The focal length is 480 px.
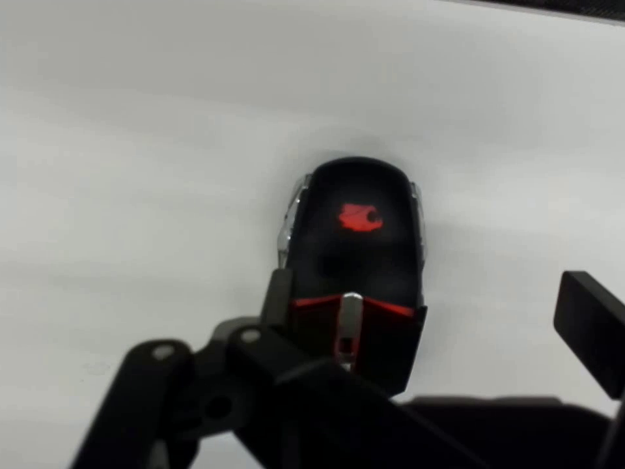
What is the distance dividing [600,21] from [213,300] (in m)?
0.20

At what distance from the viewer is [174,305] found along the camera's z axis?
0.23m

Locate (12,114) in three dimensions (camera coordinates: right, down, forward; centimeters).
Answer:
(-11.9, -4.8, 19.8)

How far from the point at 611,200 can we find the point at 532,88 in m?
0.06

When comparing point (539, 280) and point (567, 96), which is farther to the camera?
point (539, 280)

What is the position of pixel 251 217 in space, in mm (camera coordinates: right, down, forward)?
(-26, -7, 209)

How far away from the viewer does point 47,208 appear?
8.43 inches

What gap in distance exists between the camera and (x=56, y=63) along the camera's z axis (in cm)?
18.8

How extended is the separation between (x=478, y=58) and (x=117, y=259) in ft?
0.58

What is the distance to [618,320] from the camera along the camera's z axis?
12.1 centimetres

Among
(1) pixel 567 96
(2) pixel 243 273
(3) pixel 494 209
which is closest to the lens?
(1) pixel 567 96

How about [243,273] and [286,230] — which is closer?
[286,230]

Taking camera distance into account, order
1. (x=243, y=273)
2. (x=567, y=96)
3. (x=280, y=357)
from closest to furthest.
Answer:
(x=280, y=357), (x=567, y=96), (x=243, y=273)

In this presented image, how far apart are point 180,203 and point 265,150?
0.04 meters

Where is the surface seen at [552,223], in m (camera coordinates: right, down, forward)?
(0.104, -0.005, 0.202)

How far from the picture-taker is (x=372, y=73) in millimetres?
182

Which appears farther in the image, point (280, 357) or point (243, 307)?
point (243, 307)

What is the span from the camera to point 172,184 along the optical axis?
20.6cm

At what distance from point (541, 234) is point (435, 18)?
102mm

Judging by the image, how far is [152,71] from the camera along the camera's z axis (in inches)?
7.36

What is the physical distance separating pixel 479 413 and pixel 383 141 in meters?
0.12

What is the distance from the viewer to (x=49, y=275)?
229 mm

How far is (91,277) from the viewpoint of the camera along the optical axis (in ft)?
0.75
